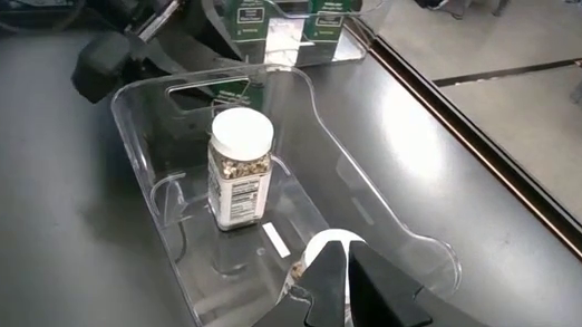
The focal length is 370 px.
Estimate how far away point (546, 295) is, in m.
0.38
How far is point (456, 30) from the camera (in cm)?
292.6
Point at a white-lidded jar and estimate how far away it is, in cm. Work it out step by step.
Pixel: (242, 127)
Endpoints: (208, 166), (269, 170)
Span in the image = sqrt((269 - 208)^2 + (170 - 166)^2) = 61 px
Actual span: about 4.9 cm
Depth = focal length * actual span / span in the image = 370 * 4.9 / 61 = 29.7 cm
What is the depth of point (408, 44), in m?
2.59
